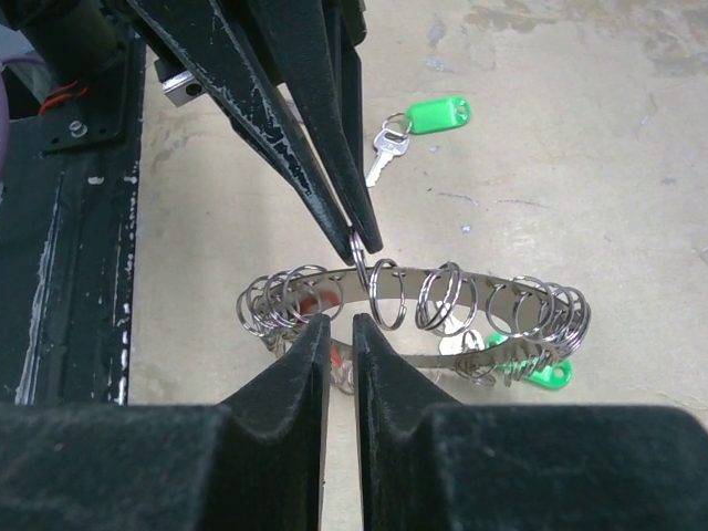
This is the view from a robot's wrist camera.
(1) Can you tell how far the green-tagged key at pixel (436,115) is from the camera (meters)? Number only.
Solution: 0.353
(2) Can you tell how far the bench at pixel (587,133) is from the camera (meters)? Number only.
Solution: 0.342
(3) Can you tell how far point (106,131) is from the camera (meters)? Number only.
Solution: 0.382
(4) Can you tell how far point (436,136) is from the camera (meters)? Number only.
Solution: 0.356
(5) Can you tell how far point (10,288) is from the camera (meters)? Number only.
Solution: 0.328
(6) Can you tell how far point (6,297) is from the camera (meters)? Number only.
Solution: 0.325
